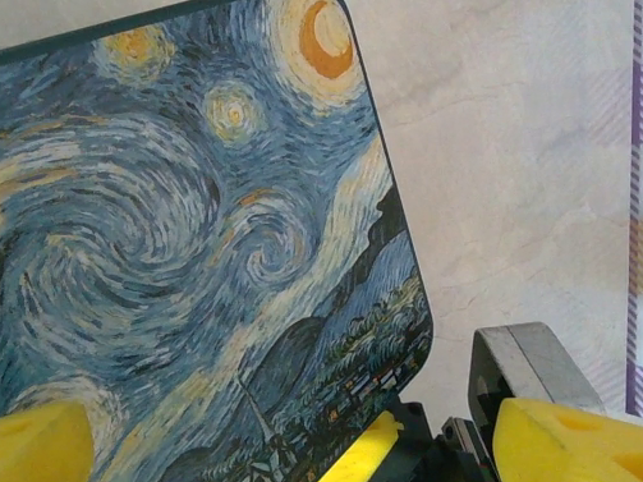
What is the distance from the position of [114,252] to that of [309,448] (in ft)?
0.26

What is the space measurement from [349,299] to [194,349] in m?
0.05

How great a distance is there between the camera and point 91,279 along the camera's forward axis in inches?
3.76

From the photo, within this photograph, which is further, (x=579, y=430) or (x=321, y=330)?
(x=321, y=330)

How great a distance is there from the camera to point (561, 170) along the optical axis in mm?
420

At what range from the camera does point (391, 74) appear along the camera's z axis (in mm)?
269

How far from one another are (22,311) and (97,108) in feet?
0.13

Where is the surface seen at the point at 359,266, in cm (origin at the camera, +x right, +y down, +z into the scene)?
(1.1, 0.7, 14.8)

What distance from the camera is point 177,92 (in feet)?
0.34

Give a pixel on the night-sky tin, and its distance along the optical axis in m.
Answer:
(142, 248), 0.102 m

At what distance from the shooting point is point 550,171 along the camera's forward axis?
406 millimetres

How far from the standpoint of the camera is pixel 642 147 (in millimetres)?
592

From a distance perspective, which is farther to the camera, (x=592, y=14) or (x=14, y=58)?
(x=592, y=14)

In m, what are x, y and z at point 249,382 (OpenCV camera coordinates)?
(-0.018, 0.035, 0.124)

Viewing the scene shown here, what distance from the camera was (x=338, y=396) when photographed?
0.15 metres

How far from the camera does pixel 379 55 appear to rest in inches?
10.25

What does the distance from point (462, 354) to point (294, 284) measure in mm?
232

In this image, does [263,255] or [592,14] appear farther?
[592,14]
